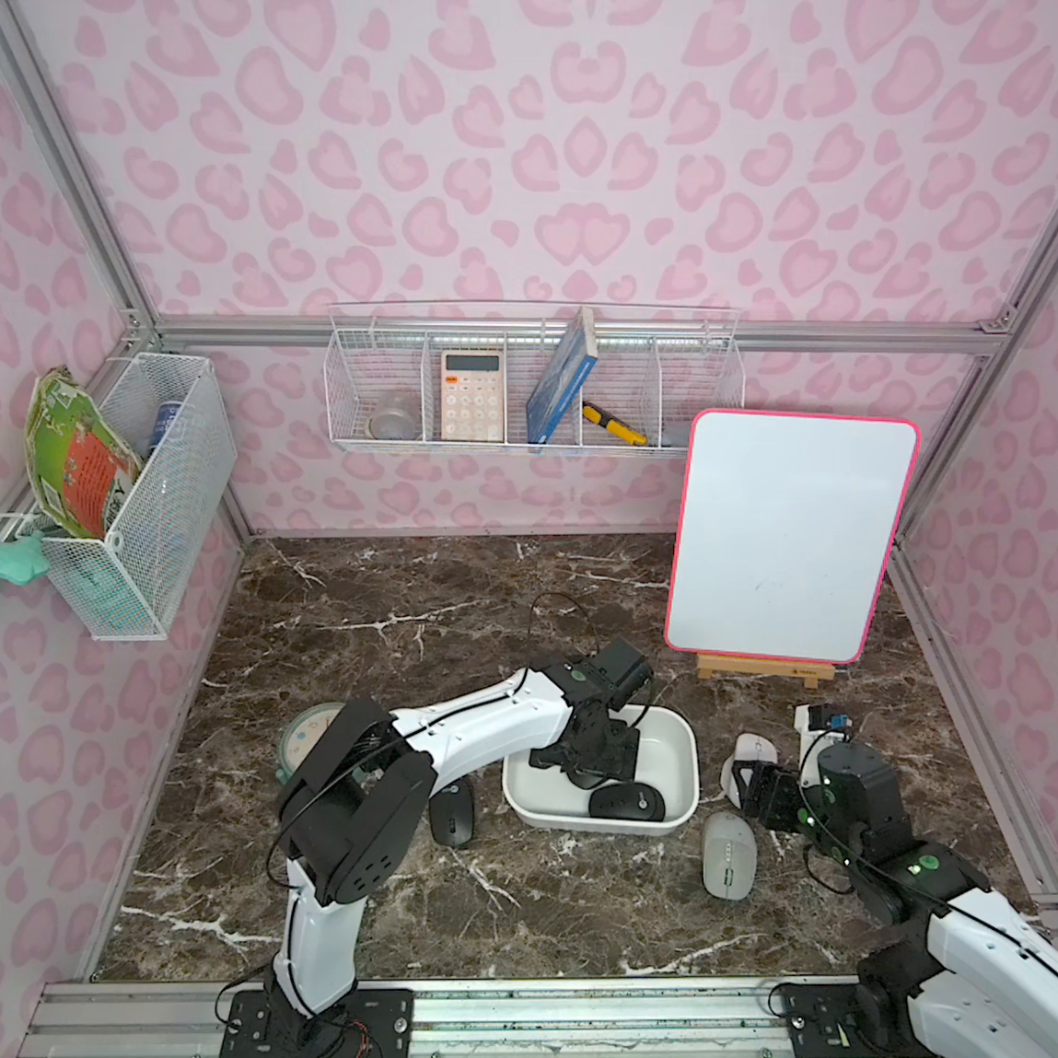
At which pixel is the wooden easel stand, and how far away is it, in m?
(707, 664), 1.015 m
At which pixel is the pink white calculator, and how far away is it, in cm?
(472, 402), 96.8 cm
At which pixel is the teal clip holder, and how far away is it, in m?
(29, 563), 0.638 m
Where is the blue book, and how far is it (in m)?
(556, 392), 0.914 m
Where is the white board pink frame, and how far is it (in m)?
(784, 532), 0.924 m
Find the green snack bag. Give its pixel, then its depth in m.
(79, 463), 0.757 m
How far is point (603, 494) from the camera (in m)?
1.22
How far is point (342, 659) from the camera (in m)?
1.06
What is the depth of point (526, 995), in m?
0.78
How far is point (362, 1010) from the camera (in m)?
0.75
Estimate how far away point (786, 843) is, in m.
0.88
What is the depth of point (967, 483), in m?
1.10
